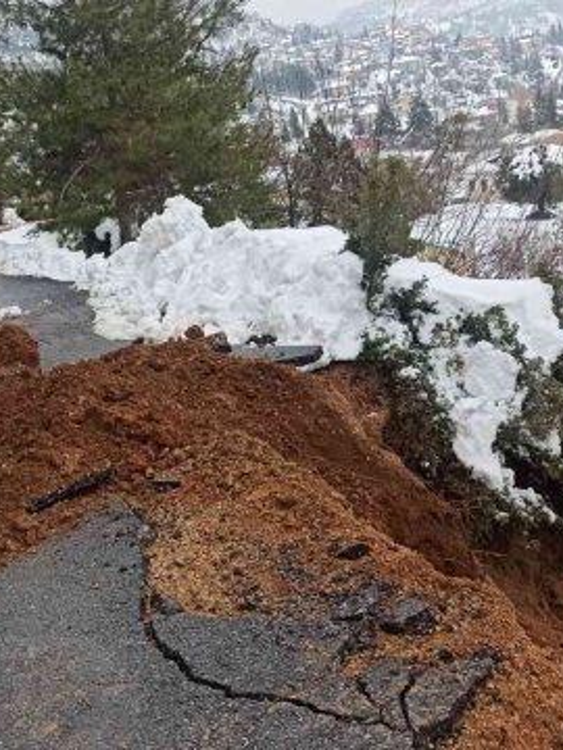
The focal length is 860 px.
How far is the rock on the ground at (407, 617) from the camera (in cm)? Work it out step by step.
Edges: (377, 620), (437, 620)
Actual span ≈ 25.0 cm
Span in the image = 437 - 377 = 60 px
Distance = focal length × actual span / span in the image = 860 × 25.0 / 60 = 358.3 cm
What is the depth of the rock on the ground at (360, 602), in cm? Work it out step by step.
Edges: (335, 620), (387, 586)
Actual span ≈ 27.2 cm
Span in the image = √((387 - 335)² + (620 - 586)²) = 62 px
Distance = focal length × actual span / span in the image = 860 × 27.2 / 62 = 377.3 cm
